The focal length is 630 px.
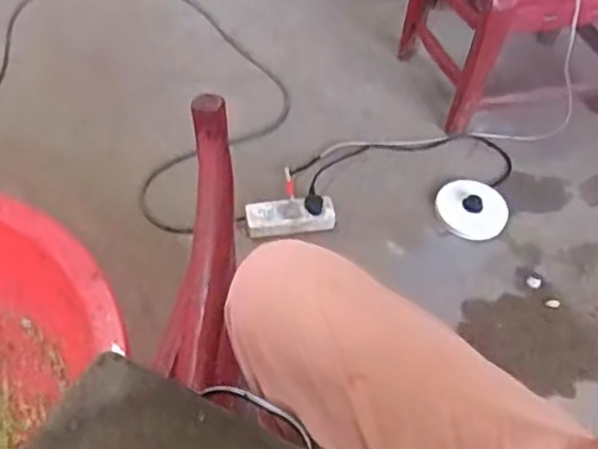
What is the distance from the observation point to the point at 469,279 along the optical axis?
3.389 feet

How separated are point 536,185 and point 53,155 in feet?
2.91

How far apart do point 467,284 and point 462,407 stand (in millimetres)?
613

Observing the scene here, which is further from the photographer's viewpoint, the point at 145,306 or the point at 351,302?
the point at 145,306

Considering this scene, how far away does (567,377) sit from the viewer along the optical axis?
0.97 m

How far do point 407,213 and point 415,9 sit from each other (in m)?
0.43

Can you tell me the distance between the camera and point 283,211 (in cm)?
106.4

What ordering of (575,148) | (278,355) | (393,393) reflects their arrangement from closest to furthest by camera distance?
1. (393,393)
2. (278,355)
3. (575,148)

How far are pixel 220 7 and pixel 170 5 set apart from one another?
0.11m

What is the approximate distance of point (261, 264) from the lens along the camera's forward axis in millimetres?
493

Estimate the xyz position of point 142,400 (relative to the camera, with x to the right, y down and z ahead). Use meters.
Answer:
(-0.119, 0.134, 0.481)

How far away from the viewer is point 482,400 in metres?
0.44

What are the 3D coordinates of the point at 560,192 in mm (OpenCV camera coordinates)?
(481, -58, 1164)

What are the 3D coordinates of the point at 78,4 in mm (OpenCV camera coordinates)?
(-458, -457, 1316)

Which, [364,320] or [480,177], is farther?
[480,177]

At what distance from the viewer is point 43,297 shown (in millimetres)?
903

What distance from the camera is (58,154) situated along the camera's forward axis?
1159mm

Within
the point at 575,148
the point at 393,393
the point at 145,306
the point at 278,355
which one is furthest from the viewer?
the point at 575,148

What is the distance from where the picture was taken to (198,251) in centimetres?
59.9

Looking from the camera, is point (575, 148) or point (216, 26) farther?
point (216, 26)

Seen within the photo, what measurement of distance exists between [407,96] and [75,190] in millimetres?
662

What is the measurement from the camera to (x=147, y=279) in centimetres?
98.3

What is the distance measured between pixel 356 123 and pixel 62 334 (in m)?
0.70
